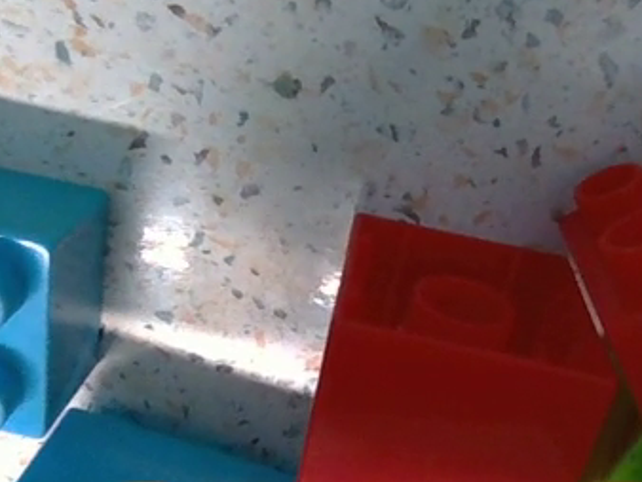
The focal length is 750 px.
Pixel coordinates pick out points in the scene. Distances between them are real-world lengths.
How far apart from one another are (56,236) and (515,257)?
6.2 centimetres

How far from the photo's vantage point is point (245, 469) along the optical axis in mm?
119

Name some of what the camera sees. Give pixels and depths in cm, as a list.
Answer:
- red brick (441,448): 8.3 cm

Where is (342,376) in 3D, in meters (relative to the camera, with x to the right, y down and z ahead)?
(0.002, 0.015, 0.082)

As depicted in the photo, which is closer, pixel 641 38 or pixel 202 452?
pixel 641 38

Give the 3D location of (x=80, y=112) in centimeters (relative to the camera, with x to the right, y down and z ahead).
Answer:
(-3.3, -1.8, 10.6)

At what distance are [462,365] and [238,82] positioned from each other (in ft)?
0.161

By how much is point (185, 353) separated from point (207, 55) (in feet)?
0.156

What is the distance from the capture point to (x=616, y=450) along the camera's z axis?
3.57 inches

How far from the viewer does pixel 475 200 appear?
0.340 ft

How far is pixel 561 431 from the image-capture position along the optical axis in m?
0.081

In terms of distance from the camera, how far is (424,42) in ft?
0.315

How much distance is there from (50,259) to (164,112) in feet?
0.083

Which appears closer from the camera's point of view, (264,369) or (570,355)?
(570,355)

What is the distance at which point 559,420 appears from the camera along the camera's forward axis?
80mm

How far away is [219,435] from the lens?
12.6 cm

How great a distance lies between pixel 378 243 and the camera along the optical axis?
10.1cm

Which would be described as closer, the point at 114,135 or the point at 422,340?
the point at 422,340
